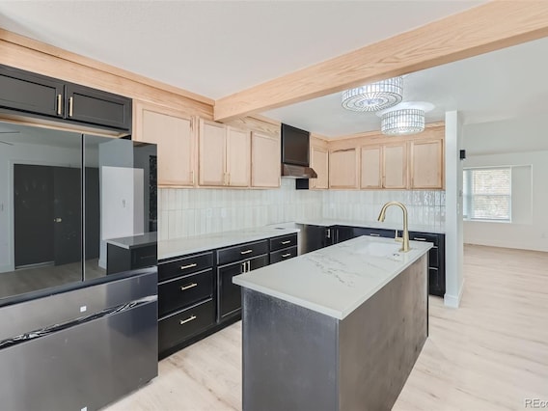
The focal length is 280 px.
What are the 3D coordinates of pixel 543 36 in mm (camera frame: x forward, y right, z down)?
(1401, 1387, -871)

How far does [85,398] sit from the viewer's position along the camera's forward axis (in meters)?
1.70

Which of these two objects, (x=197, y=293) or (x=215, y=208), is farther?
(x=215, y=208)

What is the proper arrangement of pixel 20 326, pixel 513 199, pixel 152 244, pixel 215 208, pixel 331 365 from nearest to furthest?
pixel 331 365, pixel 20 326, pixel 152 244, pixel 215 208, pixel 513 199

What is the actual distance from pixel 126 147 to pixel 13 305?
1097 millimetres

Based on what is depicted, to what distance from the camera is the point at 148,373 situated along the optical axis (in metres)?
2.01

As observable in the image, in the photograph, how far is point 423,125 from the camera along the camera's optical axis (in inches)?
111

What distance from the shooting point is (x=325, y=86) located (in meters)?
2.09

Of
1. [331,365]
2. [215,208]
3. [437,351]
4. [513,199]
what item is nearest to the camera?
[331,365]

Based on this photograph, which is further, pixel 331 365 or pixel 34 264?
pixel 34 264

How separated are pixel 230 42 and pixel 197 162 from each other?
1313 millimetres

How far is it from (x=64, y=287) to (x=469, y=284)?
5123 mm

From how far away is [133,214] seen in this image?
1983mm

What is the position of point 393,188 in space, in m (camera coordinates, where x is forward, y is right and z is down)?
(4.28, 1.86, -0.26)

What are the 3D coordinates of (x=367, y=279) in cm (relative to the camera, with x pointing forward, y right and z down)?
(150, 51, 40)

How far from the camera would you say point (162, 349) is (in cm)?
230

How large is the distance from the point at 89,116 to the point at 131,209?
78 centimetres

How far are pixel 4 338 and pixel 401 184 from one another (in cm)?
443

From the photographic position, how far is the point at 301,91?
2.24 meters

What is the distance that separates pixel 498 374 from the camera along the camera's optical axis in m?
2.12

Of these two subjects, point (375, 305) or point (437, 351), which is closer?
point (375, 305)

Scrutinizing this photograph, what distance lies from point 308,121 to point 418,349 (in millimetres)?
2875

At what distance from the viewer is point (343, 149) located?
4.77m
